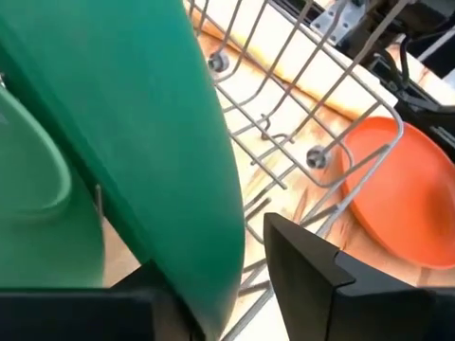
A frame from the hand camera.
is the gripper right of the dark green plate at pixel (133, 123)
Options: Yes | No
Yes
